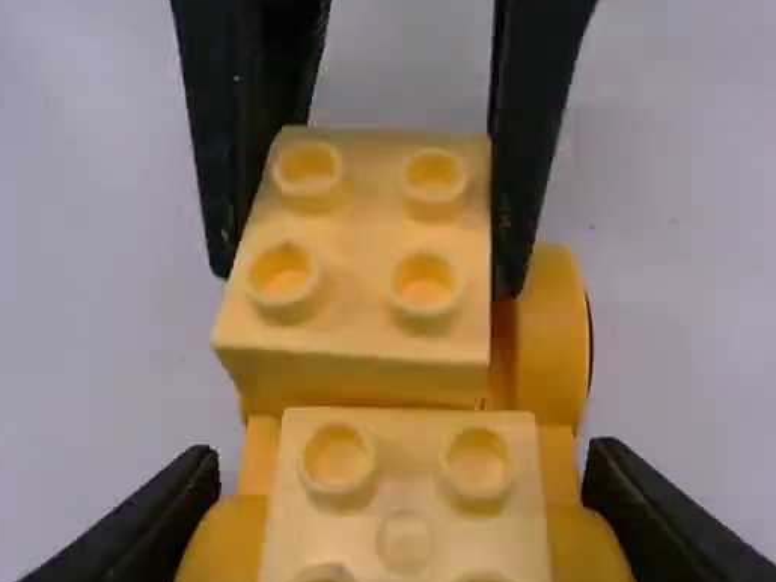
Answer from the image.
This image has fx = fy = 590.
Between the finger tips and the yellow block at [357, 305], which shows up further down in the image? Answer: In the image, the finger tips appear further down.
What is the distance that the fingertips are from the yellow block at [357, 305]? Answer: It's 3.8cm.
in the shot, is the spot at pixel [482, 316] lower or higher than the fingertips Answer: The spot at pixel [482, 316] is higher in the shot.
